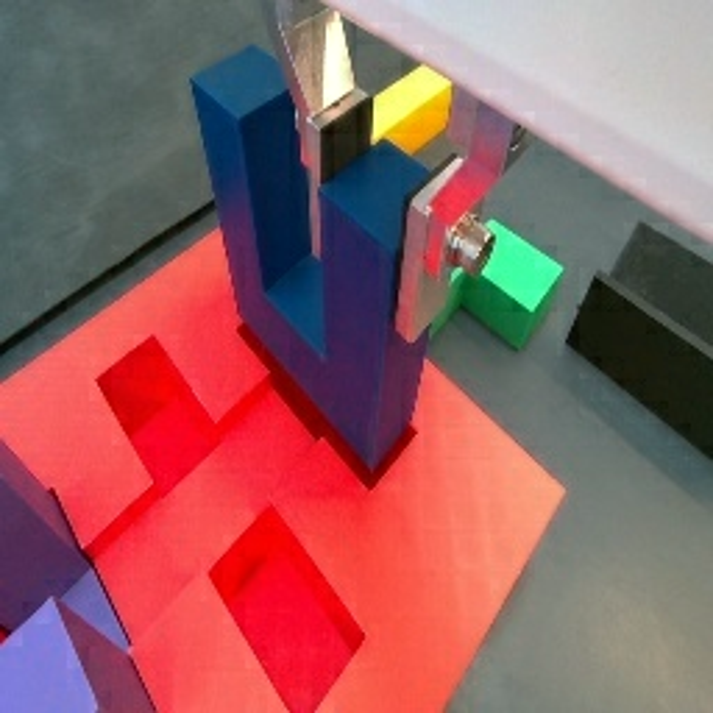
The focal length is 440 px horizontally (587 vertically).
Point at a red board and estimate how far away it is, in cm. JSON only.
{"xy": [399, 583], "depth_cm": 17.7}
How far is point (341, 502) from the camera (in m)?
0.194
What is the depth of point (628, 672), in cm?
20.8
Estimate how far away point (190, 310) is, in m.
0.249
